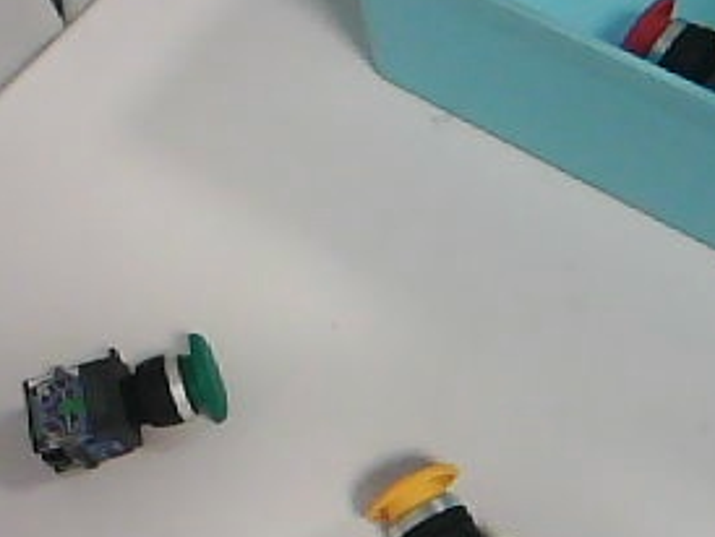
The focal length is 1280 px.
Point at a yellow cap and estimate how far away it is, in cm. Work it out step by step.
Location: (418, 488)
Endpoints: (370, 515), (456, 466)
Apparent size = sqrt((456 - 370)**2 + (515 - 466)**2) = 99 px
True size ~ 3.6 cm
Depth = focal length * true size / apparent size = 1280 * 3.6 / 99 = 46.5 cm
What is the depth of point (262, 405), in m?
0.520
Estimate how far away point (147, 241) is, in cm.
55.8
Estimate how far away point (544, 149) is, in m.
0.531
